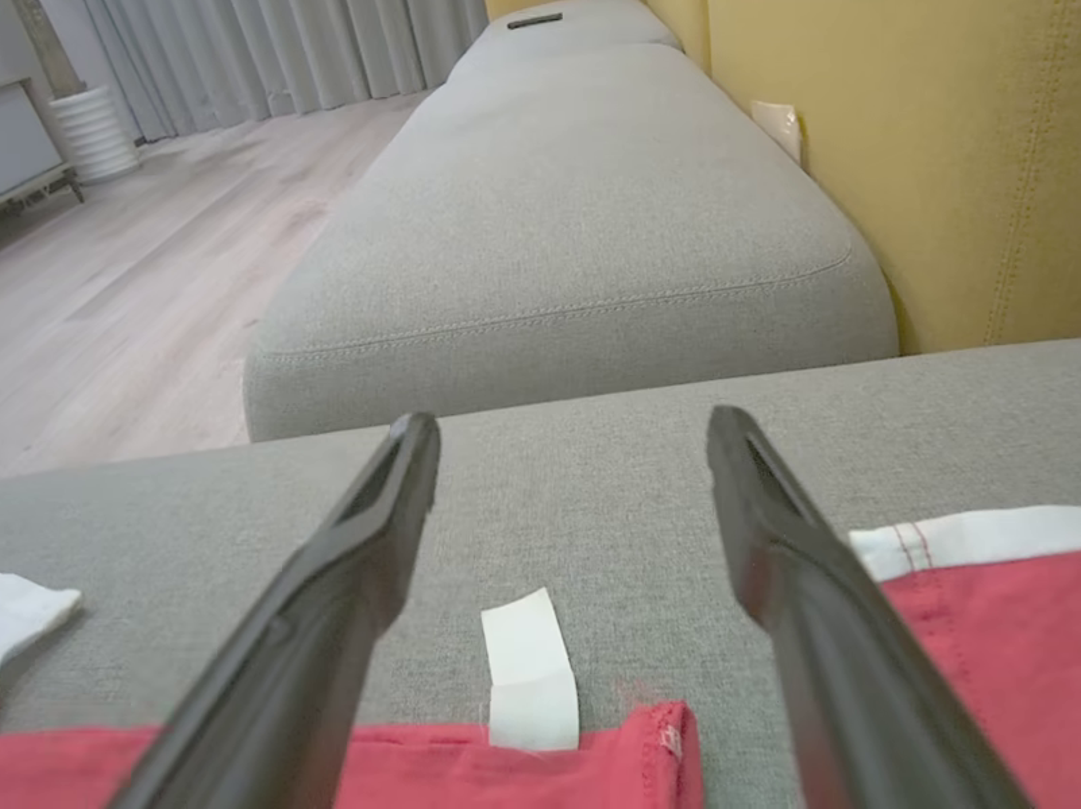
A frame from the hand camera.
<question>For the white tag, is its width over 14 mm? Reply YES or NO.</question>
<answer>YES</answer>
<question>Report the depth value at the white tag. [mm]</question>
<answer>215 mm</answer>
